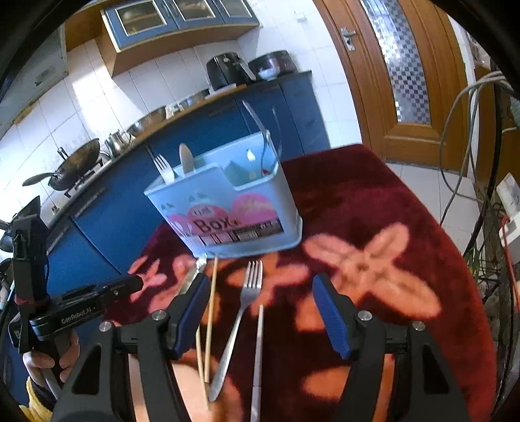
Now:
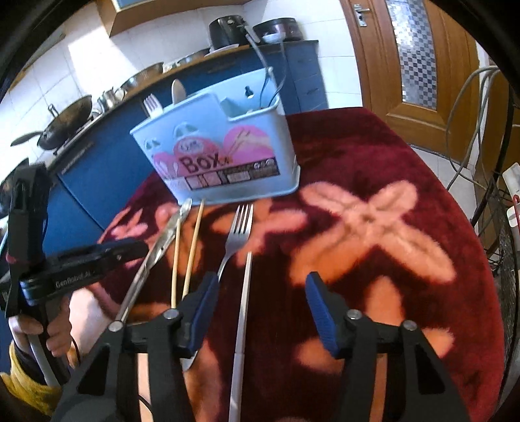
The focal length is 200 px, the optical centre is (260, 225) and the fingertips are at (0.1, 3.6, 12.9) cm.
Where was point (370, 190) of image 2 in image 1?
[365, 237]
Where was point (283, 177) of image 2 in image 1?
[287, 234]
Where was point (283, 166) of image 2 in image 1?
[286, 224]
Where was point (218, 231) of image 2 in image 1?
[232, 285]
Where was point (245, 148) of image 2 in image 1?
[252, 212]
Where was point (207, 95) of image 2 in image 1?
[215, 168]
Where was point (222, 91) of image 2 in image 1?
[226, 154]
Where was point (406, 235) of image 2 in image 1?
[396, 279]
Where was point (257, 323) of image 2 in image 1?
[270, 364]
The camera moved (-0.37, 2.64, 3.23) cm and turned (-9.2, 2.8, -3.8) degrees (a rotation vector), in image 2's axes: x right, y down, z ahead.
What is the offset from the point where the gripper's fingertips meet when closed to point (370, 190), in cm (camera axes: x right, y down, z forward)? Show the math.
In image 1: (365, 237)
Lens distortion: too large to triangulate
Estimated depth: about 19.7 cm
Right of the camera: about 12.2 cm
Down from the camera: about -4.0 cm
From the fingertips = (right, down, depth) - fingertips = (12.2, -4.0, 19.7) - (0.1, 3.6, 12.9) = (12.1, -7.6, 6.8) cm
If I closed now, would that point be between the fingertips? no
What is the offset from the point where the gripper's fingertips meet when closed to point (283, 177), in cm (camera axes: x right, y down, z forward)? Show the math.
In image 1: (287, 234)
Lens distortion: small
With the camera's turn undone = (287, 234) rotated by (9.2, -2.8, 3.8) degrees = (278, 203)
Disparity in y = 203 - 177 = 26 px
Pixels from centre = 203 - 225 = -22 px
Depth = (focal length * move down - pixels from centre * move ahead) / disparity = (200 * 2.64 - (-22) * 3.23) / 26 = (528 - (-71.06)) / 26 = 599.06 / 26 = 23.0 cm
Right of the camera: about 2.6 cm
Down from the camera: about -5.7 cm
From the fingertips = (right, down, depth) - fingertips = (2.6, -5.7, 23.0) - (0.1, 3.6, 12.9) = (2.5, -9.3, 10.1) cm
If I closed now, would that point be between the fingertips? no
